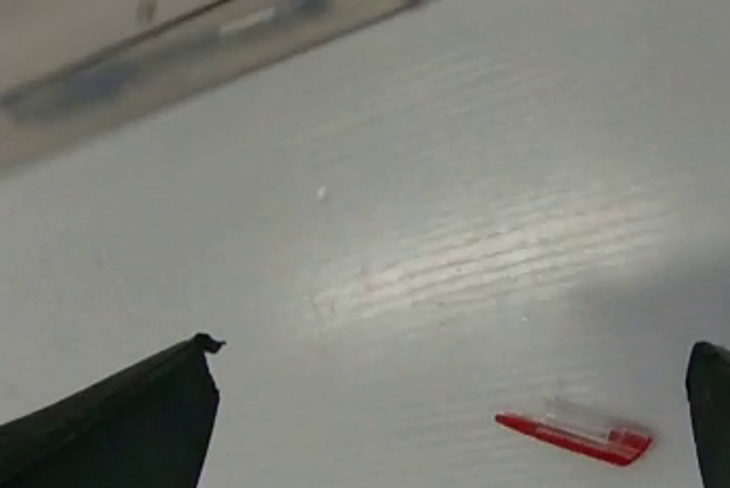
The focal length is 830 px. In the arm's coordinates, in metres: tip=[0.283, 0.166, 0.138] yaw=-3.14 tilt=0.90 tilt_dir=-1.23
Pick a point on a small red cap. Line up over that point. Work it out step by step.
Small red cap: pixel (574, 436)
Where the gripper would land: (618, 307)
Offset right in the image ≈ -0.014 m
Offset up in the image ≈ -0.042 m
Image right, in the arm's axes = (cos(yaw), sin(yaw)) = (cos(-3.14), sin(-3.14)) = (-1.000, -0.002)
Image up, in the arm's axes = (-sin(yaw), cos(yaw)) = (0.002, -1.000)
Move = offset right × image right + offset up × image up = -0.014 × (-1.000, -0.002) + (-0.042) × (0.002, -1.000) = (0.014, 0.042) m
Target = tip + move = (0.283, 0.166) + (0.014, 0.042) = (0.297, 0.208) m
Distance to move = √(0.014² + 0.042²) = 0.044 m
Lined up before moving (within 0.02 m)? 0.044 ≥ 0.02, so no
